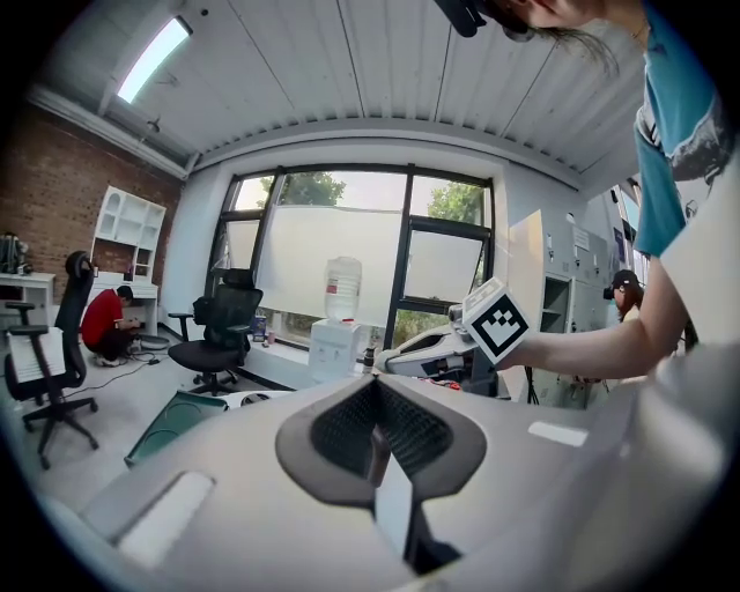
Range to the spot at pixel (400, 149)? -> about 1.44 m
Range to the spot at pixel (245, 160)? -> about 1.63 m
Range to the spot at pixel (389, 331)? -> about 1.64 m
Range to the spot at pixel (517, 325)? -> about 0.16 m
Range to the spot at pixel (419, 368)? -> about 0.22 m
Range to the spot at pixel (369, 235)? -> about 1.72 m
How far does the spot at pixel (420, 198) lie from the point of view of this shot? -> about 1.70 m
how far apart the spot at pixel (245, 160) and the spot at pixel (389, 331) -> about 2.76 m
